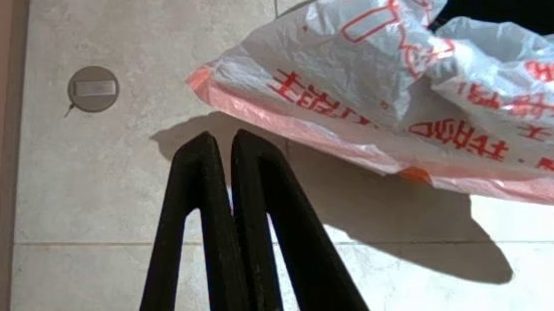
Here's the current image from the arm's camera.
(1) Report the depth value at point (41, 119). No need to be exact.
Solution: 712 mm
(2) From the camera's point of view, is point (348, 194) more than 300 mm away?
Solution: yes
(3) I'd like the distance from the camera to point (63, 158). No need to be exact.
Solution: 699 mm
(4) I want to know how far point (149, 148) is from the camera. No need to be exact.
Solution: 728 mm
